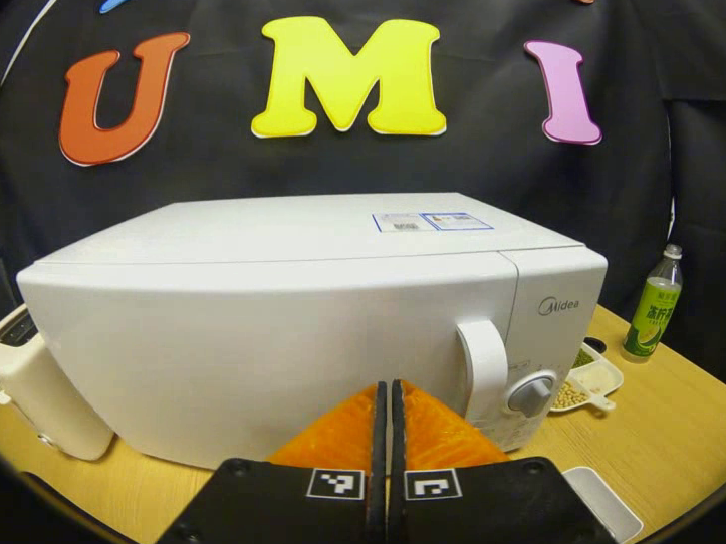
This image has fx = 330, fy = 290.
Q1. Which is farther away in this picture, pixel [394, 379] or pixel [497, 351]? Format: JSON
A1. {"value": "pixel [394, 379]"}

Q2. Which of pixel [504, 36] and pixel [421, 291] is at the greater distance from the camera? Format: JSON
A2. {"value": "pixel [504, 36]"}

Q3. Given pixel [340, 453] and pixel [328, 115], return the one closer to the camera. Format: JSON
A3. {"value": "pixel [340, 453]"}

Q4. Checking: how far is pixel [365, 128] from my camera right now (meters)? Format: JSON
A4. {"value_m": 0.500}

